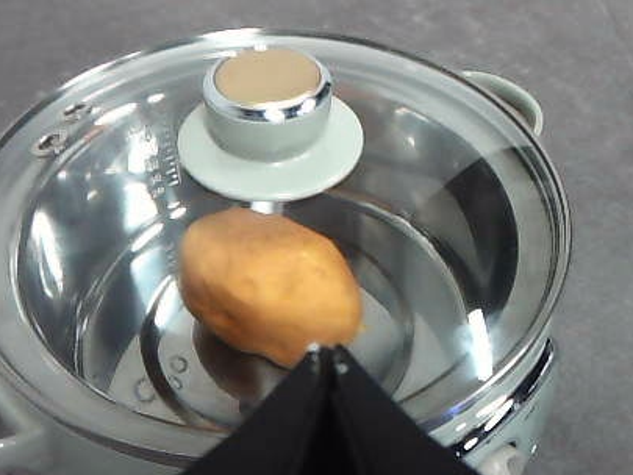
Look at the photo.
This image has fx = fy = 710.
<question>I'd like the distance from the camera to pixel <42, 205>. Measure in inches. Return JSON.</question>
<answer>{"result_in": 12.2}</answer>
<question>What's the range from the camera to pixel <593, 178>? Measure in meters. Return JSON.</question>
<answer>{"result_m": 0.493}</answer>
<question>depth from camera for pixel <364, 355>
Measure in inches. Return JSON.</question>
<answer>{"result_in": 14.2}</answer>
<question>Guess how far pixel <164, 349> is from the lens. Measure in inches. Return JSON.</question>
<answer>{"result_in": 14.1}</answer>
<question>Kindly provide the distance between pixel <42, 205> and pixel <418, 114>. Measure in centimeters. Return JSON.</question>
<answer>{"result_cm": 18.0}</answer>
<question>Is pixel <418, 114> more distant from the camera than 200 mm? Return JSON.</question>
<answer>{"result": true}</answer>
